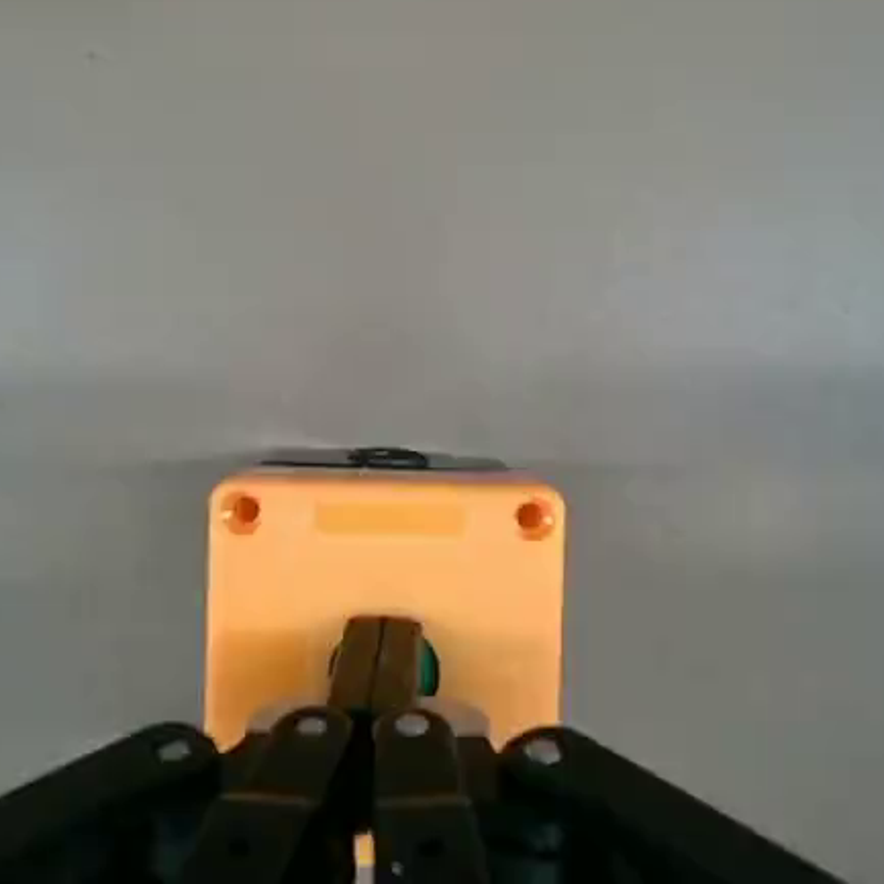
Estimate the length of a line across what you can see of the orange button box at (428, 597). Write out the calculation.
True size ≈ 7.6 cm
Opposite edges: (207, 597), (562, 597)
Apparent size = 562 - 207 = 355 px
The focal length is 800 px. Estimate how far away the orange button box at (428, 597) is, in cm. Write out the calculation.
Distance from the camera = focal length · true size / apparent size = 800 · 7.6 / 355 = 17.1 cm
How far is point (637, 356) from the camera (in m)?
0.23
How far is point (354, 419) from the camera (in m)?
0.23
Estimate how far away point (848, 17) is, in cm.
23.0
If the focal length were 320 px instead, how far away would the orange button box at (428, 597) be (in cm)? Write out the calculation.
Distance from the camera = focal length · true size / apparent size = 320 · 7.6 / 355 = 6.9 cm
